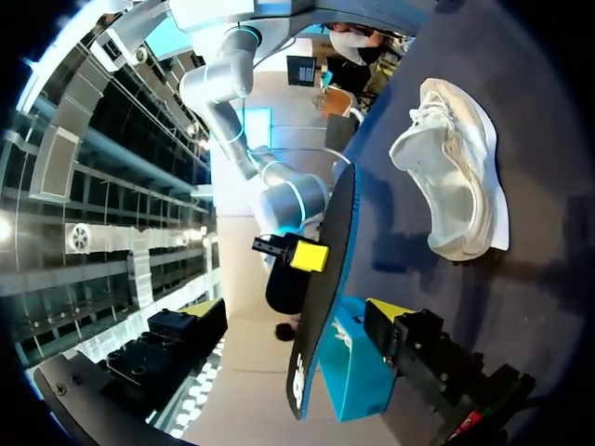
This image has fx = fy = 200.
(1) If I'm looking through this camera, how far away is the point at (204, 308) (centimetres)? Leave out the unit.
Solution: 8.3
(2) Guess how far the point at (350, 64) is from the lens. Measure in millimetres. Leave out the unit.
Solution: 1753
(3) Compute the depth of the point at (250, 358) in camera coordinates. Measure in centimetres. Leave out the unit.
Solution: 205.3
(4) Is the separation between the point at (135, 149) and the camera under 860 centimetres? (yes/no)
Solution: yes
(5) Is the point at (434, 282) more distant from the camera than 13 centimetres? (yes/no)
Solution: yes
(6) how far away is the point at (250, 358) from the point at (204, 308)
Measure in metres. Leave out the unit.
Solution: 2.604
